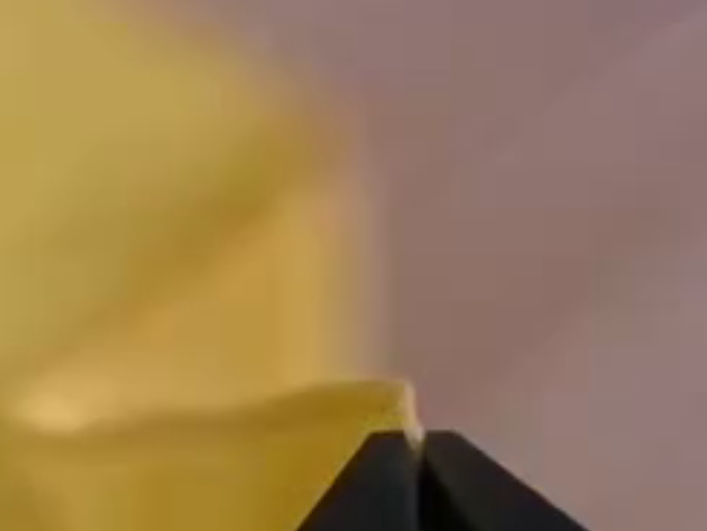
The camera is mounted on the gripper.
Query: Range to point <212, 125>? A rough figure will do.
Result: roughly 0.20 metres
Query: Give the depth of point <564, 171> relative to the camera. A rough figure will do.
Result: roughly 0.23 metres
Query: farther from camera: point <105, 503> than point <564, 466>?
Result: no
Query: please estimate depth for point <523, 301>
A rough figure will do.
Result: roughly 0.23 metres
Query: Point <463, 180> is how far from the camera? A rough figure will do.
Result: roughly 0.22 metres
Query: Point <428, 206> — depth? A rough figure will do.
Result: roughly 0.22 metres
